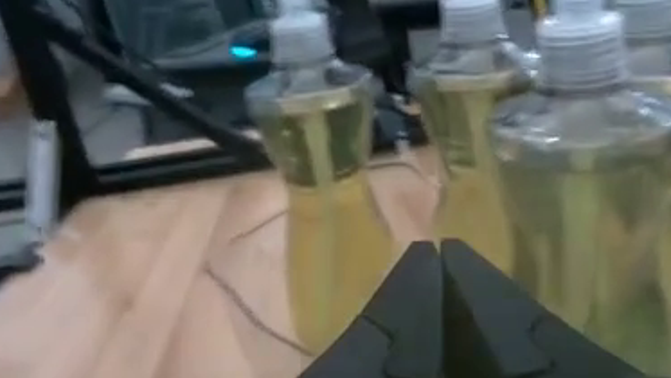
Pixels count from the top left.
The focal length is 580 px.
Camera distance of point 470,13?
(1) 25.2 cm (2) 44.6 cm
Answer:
(1) 25.2 cm
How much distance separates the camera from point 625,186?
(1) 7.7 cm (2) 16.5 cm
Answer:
(2) 16.5 cm
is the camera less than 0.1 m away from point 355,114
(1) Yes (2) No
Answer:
(2) No
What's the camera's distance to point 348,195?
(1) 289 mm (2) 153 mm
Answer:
(1) 289 mm
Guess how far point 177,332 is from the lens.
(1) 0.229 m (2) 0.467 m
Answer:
(2) 0.467 m
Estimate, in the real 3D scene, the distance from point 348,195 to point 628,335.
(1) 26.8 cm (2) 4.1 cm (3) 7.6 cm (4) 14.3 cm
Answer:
(4) 14.3 cm
